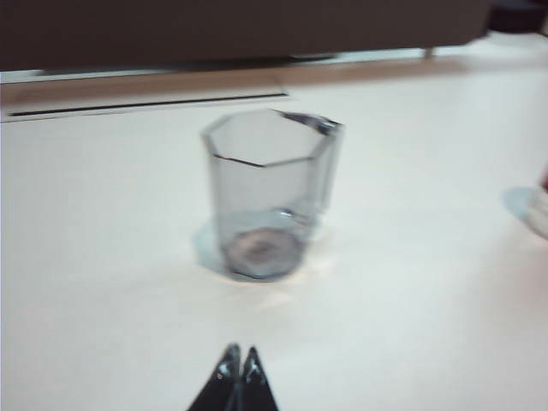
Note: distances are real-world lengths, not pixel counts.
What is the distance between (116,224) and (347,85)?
440 mm

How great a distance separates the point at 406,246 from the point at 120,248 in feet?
0.76

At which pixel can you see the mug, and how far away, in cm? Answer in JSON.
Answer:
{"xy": [267, 193], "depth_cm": 23.6}

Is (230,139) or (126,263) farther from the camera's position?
(126,263)

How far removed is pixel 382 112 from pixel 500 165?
0.17m

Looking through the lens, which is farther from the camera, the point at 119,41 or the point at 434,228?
the point at 119,41

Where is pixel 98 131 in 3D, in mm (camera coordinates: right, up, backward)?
(-227, 93, -484)

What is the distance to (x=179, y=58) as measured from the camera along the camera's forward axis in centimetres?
64.7

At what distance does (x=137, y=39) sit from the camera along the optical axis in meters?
0.61

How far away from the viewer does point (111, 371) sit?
0.23 meters

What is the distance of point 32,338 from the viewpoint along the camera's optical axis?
247 millimetres

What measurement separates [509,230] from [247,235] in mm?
233

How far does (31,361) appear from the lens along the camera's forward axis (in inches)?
9.19

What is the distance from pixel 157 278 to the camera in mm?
289

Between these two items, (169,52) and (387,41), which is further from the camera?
(387,41)

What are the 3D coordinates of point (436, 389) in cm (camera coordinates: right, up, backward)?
(8.8, -10.4, -22.3)

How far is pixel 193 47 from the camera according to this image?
0.64 metres

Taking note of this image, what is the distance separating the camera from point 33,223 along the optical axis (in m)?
0.34
